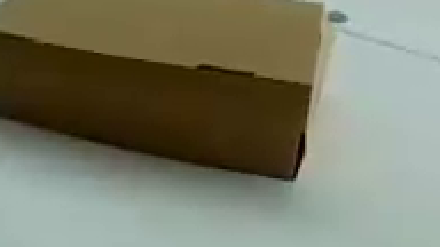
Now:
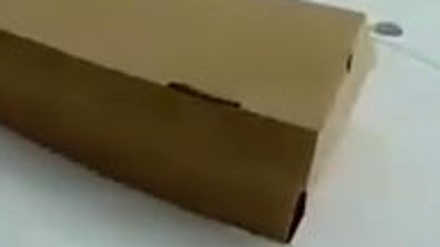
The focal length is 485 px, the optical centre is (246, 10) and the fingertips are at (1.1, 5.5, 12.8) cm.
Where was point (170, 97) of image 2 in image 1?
[196, 76]
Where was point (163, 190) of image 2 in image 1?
[181, 154]
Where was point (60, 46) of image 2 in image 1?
[100, 51]
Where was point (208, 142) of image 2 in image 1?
[223, 108]
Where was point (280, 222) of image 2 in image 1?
[285, 162]
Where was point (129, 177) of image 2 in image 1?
[150, 147]
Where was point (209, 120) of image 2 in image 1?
[225, 90]
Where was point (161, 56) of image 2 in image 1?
[174, 47]
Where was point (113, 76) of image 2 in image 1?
[149, 67]
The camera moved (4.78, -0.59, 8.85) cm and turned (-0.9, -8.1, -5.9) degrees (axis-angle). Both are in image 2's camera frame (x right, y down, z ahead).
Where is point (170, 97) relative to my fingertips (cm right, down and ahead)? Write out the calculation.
Match in image 1: (196, 76)
Lens distortion: small
With the camera's turn undone = (196, 76) rotated by (0.9, 8.1, 5.9) degrees = (259, 66)
Disparity in x = 259 - 170 = 89 px
Pixels from centre = 259 - 246 = 13 px
Depth = (focal length · move right - pixels from centre · move ahead) / disparity = (485 · 4.78 - 13 · 8.85) / 89 = (2318.3 - 115.05) / 89 = 2203.25 / 89 = 24.8 cm
Right of the camera = (x - centre x) · depth / focal length = (170 - 246) · 24.8 / 485 = -3.9 cm
Down from the camera = (y - centre y) · depth / focal length = (97 - 10) · 24.8 / 485 = 4.4 cm
From the fingertips = (right, down, depth) - fingertips = (-3.9, 4.4, 24.8) - (1.1, 5.5, 12.8) = (-5.0, -1.1, 12.0) cm
If I closed now, would that point be between the fingertips? no
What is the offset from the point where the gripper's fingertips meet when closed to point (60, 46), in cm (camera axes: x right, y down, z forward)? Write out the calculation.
Match in image 1: (100, 51)
Lens distortion: noticeable, but triangulation still works here
With the camera's turn undone = (100, 51) rotated by (0.9, 8.1, 5.9) degrees = (169, 31)
Disparity in x = 169 - 60 = 109 px
Pixels from centre = 169 - 246 = -77 px
Depth = (focal length · move right - pixels from centre · move ahead) / disparity = (485 · 4.78 - (-77) · 8.85) / 109 = (2318.3 - (-681.45)) / 109 = 2999.75 / 109 = 27.5 cm
Right of the camera ≈ -11.1 cm
Down from the camera ≈ 2.2 cm
From the fingertips = (right, down, depth) - fingertips = (-11.1, 2.2, 27.5) - (1.1, 5.5, 12.8) = (-12.2, -3.3, 14.7) cm
If I closed now, would that point be between the fingertips? no
